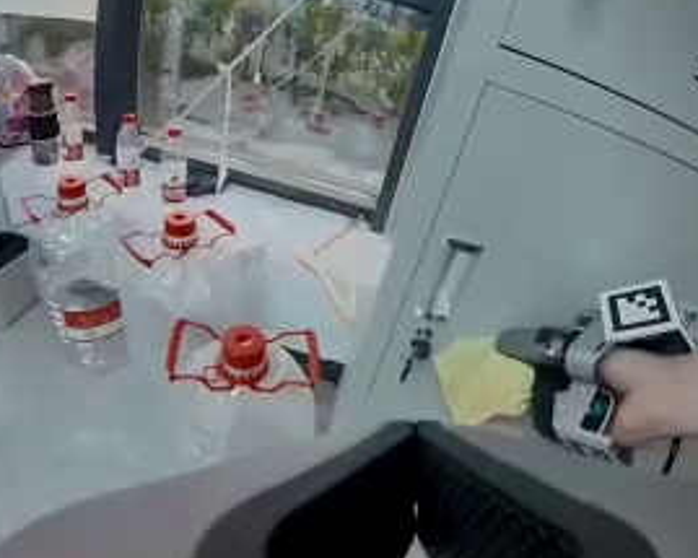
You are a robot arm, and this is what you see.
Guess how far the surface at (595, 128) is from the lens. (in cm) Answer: 28.0
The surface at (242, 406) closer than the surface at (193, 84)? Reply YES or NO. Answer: YES.
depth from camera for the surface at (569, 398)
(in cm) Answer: 31.2
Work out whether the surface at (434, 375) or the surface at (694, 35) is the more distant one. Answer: surface at (434, 375)
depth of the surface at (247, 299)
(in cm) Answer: 95.0
